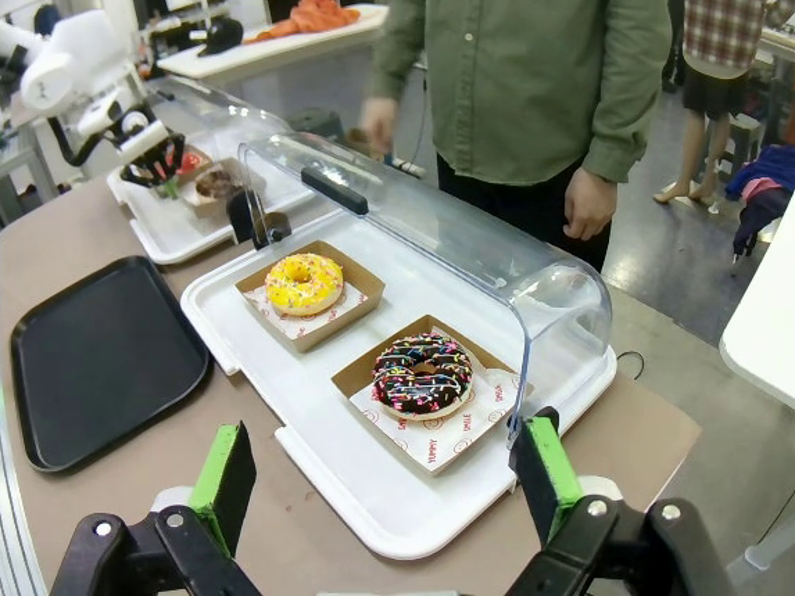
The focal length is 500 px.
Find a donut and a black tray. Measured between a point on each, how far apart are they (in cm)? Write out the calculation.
Donut: pixel (430, 391), depth ≈ 44.2 cm
Black tray: pixel (108, 354), depth ≈ 55.4 cm
Gap in the image plane ≈ 40.6 cm
Depth gap = 55.4 − 44.2 = 11.2 cm
Distance = √(gap in the image plane² + depth gap²) = √(40.6² + 11.2²) = 42.1 cm
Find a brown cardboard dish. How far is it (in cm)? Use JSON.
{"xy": [368, 284], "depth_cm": 58.9}
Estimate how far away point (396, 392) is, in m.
0.445
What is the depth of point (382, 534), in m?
0.349
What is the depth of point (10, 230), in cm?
85.8
